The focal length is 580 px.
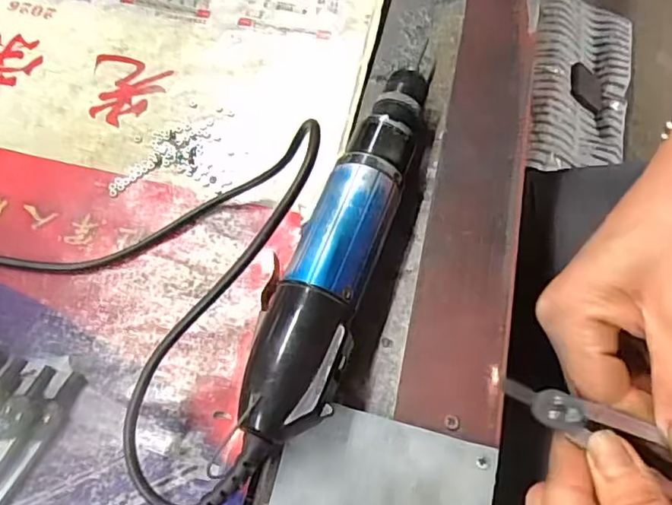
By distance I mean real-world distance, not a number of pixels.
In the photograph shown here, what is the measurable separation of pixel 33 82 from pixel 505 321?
1.026ft

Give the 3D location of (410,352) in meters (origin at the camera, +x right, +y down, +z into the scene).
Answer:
(0.038, 0.050, 0.290)

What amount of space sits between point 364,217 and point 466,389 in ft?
0.319

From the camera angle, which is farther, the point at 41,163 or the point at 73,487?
the point at 41,163

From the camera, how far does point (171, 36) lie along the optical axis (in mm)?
371

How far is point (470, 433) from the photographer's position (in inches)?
10.62

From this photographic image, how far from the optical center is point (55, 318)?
294 millimetres

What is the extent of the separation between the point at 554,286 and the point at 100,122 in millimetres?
269

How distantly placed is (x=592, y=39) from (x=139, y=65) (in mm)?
1003

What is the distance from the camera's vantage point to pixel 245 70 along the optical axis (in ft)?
1.188

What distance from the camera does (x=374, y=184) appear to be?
285 millimetres

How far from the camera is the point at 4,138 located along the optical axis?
1.107 feet

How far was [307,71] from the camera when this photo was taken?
1.197ft

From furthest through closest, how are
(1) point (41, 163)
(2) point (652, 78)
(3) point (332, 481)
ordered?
(2) point (652, 78) > (1) point (41, 163) > (3) point (332, 481)

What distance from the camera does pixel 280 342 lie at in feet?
0.822

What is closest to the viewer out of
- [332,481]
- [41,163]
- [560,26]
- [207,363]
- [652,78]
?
[332,481]

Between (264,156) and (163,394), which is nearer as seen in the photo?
(163,394)

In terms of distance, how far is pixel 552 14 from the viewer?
3.514ft

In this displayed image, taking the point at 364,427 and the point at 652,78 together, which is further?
the point at 652,78

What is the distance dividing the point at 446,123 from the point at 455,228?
0.070 metres

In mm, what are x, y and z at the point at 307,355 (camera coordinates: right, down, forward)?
(-12, 45, 250)

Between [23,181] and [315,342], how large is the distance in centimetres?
20.0

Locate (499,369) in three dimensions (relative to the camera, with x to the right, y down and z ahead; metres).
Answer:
(0.080, 0.057, 0.284)
